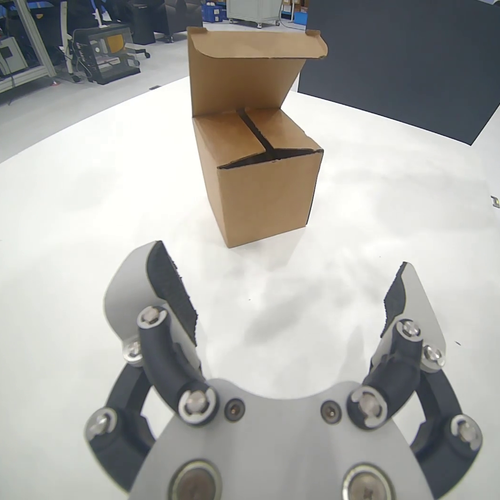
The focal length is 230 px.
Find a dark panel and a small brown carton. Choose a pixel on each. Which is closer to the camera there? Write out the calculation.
Dark panel: pixel (413, 62), depth ~ 73.1 cm
Small brown carton: pixel (263, 191), depth ~ 17.4 cm
Comparison: 17.4 < 73.1
Answer: small brown carton
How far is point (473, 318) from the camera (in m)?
0.18
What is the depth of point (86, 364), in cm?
14.1
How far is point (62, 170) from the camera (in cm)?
25.7
